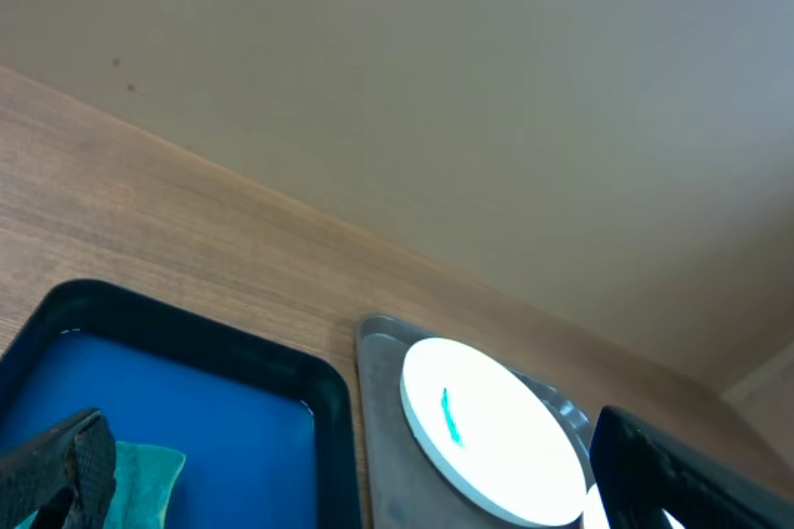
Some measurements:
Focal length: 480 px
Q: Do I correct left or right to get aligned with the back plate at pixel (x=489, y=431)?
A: right
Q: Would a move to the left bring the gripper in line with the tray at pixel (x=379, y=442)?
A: No
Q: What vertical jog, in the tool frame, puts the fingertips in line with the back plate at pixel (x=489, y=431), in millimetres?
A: down by 252
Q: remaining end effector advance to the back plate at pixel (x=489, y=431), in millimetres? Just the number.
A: 249
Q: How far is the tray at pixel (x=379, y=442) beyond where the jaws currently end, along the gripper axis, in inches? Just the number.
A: 7.4
